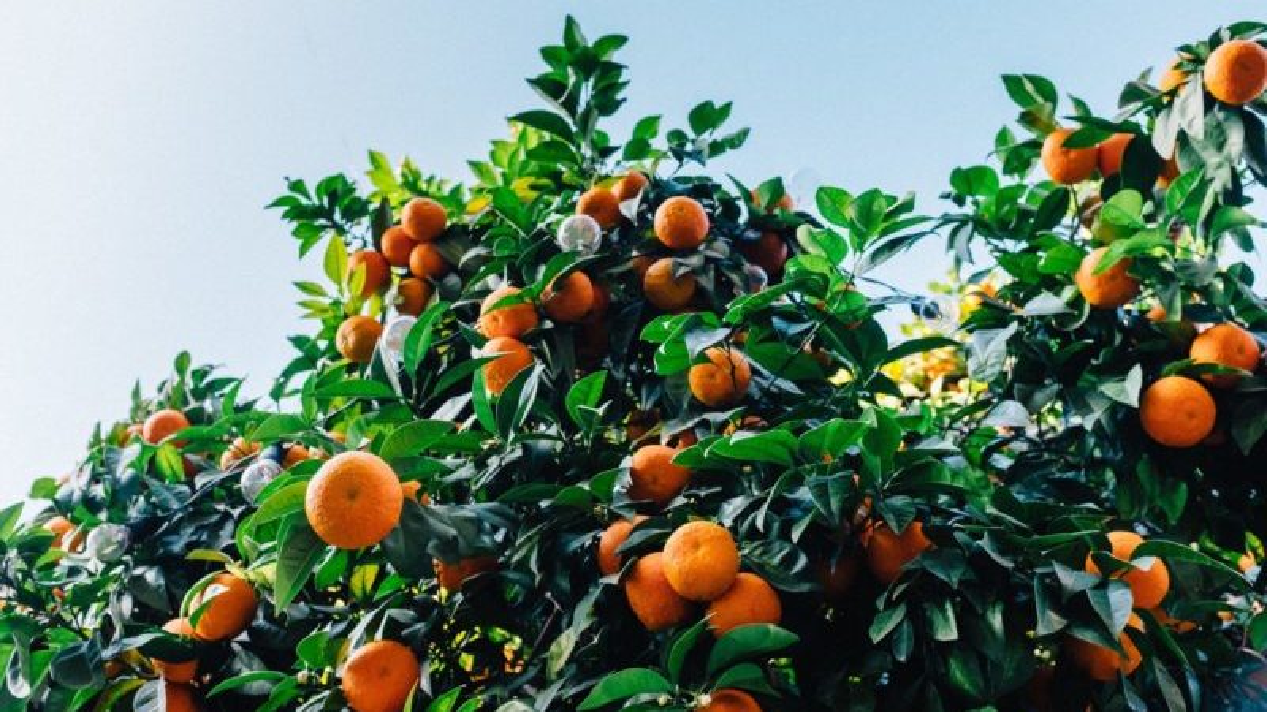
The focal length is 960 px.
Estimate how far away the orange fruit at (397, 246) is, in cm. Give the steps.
Edges: (398, 224), (398, 267)
Real size ≈ 10.4 cm
Size in pixels = 267 - 224 = 43 px
Depth = focal length · real size / size in pixels = 960 · 10.4 / 43 = 232.2 cm
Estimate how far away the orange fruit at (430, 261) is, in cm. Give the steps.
Edges: (408, 265), (447, 265)
Real size ≈ 9.2 cm
Size in pixels = 447 - 408 = 39 px
Depth = focal length · real size / size in pixels = 960 · 9.2 / 39 = 226.5 cm
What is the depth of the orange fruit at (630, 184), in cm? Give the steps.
Edges: (613, 185), (646, 185)
Real size ≈ 7.6 cm
Size in pixels = 646 - 613 = 33 px
Depth = focal length · real size / size in pixels = 960 · 7.6 / 33 = 221.1 cm
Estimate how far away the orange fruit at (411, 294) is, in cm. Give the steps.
Edges: (413, 277), (413, 315)
Real size ≈ 9.4 cm
Size in pixels = 315 - 277 = 38 px
Depth = focal length · real size / size in pixels = 960 · 9.4 / 38 = 237.5 cm
